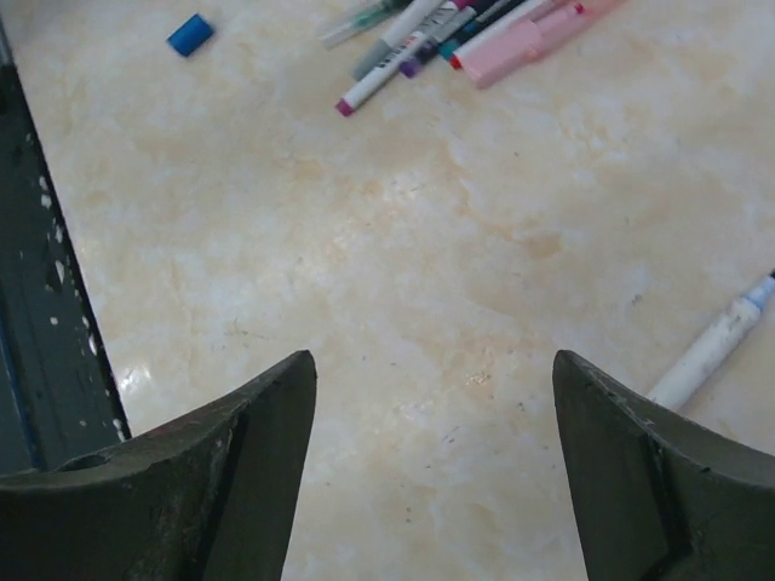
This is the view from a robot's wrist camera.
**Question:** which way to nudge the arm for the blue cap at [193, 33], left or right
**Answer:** left

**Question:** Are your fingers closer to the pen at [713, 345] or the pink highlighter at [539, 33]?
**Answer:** pen

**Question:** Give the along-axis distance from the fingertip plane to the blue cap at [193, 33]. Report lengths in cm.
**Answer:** 30.7

